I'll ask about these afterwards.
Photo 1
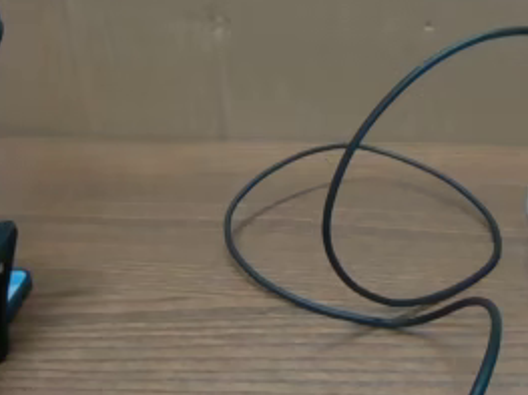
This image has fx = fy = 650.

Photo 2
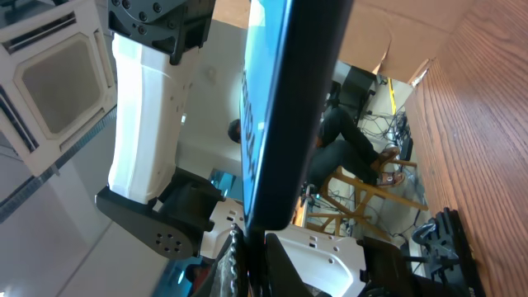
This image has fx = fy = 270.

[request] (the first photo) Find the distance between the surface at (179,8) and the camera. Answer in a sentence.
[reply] As far as I can tell, the surface at (179,8) is 600 millimeters from the camera.
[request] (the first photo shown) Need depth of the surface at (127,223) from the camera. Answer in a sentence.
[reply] The image puts the surface at (127,223) at a depth of 515 millimeters.
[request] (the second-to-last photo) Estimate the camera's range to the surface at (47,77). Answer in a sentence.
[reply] The surface at (47,77) sits 662 millimeters from the camera.
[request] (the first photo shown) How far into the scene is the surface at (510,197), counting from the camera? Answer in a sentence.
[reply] Looking through the camera, the surface at (510,197) is about 507 millimeters away.
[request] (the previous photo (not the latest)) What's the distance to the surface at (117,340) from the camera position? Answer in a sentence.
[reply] The surface at (117,340) sits 394 millimeters from the camera.
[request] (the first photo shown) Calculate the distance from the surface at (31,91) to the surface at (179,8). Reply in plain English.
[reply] Straight-line distance, the surface at (31,91) to the surface at (179,8): 189 millimeters.
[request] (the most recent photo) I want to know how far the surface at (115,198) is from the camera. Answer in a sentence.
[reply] Along the camera's viewing axis, the surface at (115,198) is 308 millimeters out.
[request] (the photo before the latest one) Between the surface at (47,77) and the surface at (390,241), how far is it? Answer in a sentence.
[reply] The distance of the surface at (390,241) from the surface at (47,77) is about 397 millimeters.
